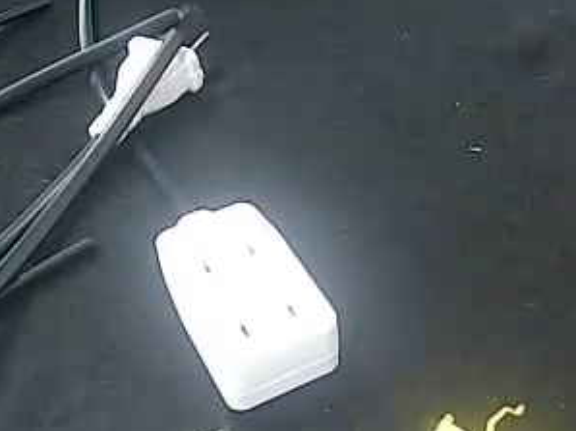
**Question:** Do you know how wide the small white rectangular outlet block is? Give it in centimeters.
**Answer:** roughly 3.2 cm

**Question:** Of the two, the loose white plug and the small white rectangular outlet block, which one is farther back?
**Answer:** the loose white plug

